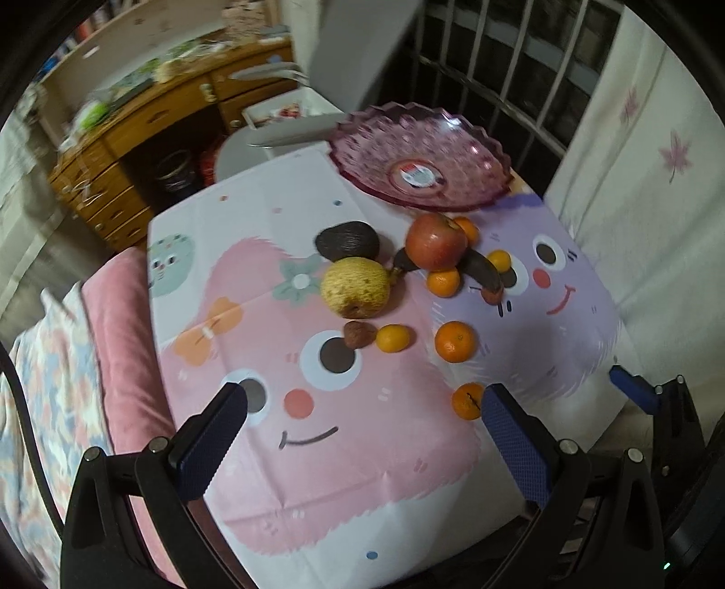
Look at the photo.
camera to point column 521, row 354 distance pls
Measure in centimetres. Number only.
30.6

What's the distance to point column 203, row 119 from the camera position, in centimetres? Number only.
103.2

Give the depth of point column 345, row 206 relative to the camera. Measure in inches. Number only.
15.3

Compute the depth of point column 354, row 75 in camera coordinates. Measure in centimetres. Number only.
51.6

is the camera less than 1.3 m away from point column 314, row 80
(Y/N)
Y

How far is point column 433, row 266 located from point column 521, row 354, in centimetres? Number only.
16.3

